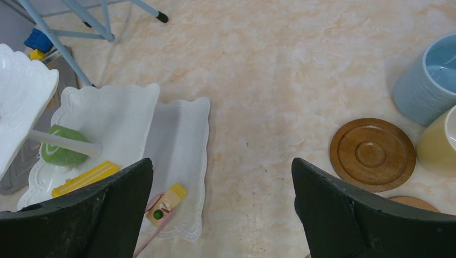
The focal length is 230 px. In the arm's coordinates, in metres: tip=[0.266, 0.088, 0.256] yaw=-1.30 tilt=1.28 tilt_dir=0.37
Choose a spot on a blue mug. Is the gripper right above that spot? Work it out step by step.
Blue mug: pixel (425, 87)
Going straight down, the gripper lands at: (270, 201)
Gap right in the picture: about 0.211 m
Gap up in the picture: about 0.123 m
Picture right, in the arm's axes = (cos(yaw), sin(yaw)) = (cos(-1.30), sin(-1.30)) = (0.267, -0.964)
Picture up, in the arm's axes = (-sin(yaw), cos(yaw)) = (0.964, 0.267)
Move = gap right * picture right + gap up * picture up = 0.211 * (0.267, -0.964) + 0.123 * (0.964, 0.267) = (0.175, -0.171) m
New position = tip + move = (0.266, 0.088) + (0.175, -0.171) = (0.441, -0.083) m
Distance to move = sqrt(0.175^2 + (-0.171)^2) = 0.245 m
Lined up (within 0.02 m)? 0.245 >= 0.02, so no
